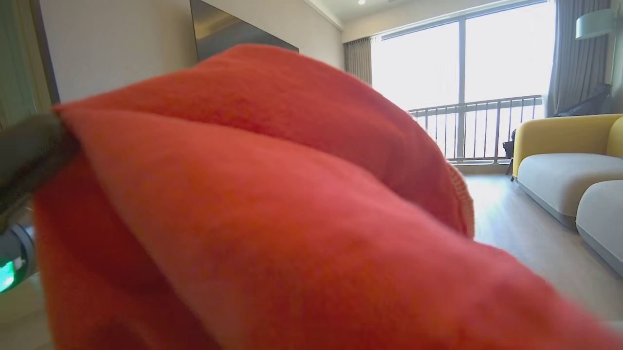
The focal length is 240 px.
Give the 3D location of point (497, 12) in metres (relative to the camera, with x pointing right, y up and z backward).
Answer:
(2.170, 1.889, -2.708)

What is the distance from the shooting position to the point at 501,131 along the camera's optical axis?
2.893 metres

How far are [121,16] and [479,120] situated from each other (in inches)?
141.34

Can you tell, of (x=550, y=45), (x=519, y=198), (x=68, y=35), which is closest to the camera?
(x=68, y=35)

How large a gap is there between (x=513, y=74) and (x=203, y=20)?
3.279 metres

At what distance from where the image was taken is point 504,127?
286.7cm

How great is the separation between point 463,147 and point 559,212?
6.407 feet

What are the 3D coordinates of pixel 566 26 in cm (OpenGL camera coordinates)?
(262.2, 152.4, -232.1)

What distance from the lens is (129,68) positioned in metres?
1.316

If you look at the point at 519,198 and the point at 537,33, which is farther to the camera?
the point at 537,33

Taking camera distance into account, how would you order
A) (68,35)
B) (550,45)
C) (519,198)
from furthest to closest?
(550,45)
(519,198)
(68,35)

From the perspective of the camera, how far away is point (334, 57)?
3.291 metres

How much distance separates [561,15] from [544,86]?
715 millimetres

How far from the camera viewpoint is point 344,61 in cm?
348.0

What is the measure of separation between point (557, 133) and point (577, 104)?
2.676 feet

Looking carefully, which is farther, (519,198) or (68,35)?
(519,198)

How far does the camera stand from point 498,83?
2.824 m

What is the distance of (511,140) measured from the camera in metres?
2.511

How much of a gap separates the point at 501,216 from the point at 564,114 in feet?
5.484

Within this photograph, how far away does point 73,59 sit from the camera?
111.8 cm

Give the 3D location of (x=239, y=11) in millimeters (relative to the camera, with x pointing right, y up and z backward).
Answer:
(-584, 1333, -1946)

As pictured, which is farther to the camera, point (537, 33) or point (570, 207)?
point (537, 33)

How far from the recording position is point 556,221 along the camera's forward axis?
1458 millimetres
